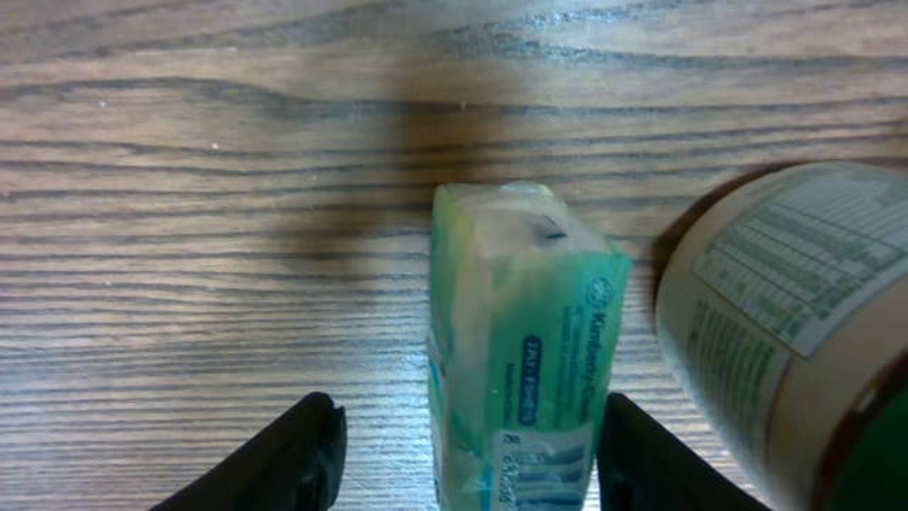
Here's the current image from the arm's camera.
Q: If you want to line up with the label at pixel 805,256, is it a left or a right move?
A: Right.
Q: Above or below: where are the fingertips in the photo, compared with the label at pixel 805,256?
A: Below.
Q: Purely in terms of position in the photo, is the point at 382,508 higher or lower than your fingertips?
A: Lower.
